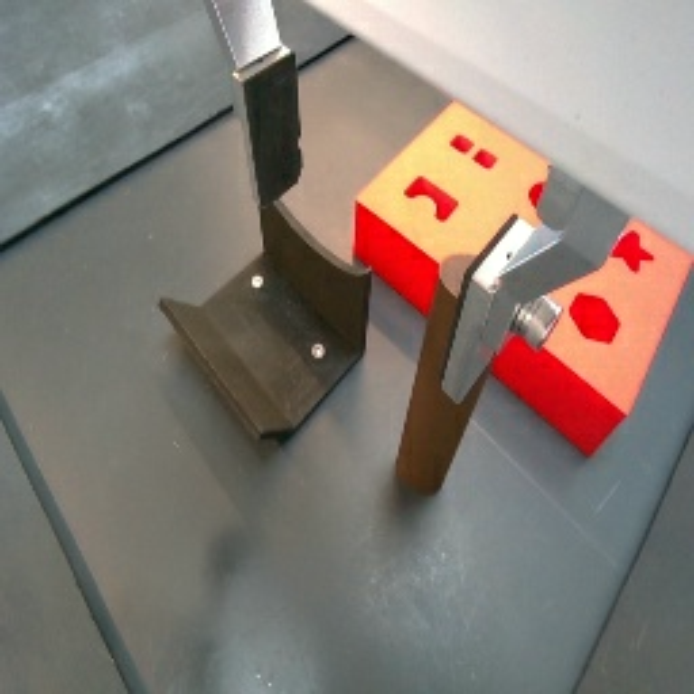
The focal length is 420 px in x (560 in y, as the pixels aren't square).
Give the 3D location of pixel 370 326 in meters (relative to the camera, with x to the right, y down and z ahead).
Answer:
(0.026, -0.013, 0.357)

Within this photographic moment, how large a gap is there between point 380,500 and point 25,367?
28.8cm

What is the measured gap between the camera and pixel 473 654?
251 mm

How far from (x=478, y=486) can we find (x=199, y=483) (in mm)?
196

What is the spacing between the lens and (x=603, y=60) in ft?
0.20

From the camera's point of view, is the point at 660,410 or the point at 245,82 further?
the point at 660,410

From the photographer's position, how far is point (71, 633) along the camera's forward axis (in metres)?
0.24

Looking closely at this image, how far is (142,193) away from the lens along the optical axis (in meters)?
0.42

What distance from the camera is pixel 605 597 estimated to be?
10.48 inches

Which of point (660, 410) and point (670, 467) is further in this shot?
point (660, 410)

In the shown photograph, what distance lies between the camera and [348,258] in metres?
0.39

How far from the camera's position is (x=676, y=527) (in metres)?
0.27

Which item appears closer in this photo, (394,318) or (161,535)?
(161,535)

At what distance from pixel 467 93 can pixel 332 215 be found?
34.4 centimetres

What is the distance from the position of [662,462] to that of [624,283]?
0.336ft

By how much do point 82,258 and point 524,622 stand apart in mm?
416

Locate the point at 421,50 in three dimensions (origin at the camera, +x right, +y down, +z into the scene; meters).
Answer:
(0.016, -0.043, 0.081)

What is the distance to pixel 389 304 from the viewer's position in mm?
367

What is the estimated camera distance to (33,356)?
0.34 metres

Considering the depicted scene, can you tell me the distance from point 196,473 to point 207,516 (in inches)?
1.02

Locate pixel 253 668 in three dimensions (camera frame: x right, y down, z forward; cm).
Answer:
(-5.0, 14.2, 24.6)

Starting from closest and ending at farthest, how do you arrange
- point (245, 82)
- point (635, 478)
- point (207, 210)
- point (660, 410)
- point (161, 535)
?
point (245, 82)
point (161, 535)
point (635, 478)
point (660, 410)
point (207, 210)

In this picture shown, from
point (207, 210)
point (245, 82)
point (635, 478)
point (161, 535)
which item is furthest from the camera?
point (207, 210)
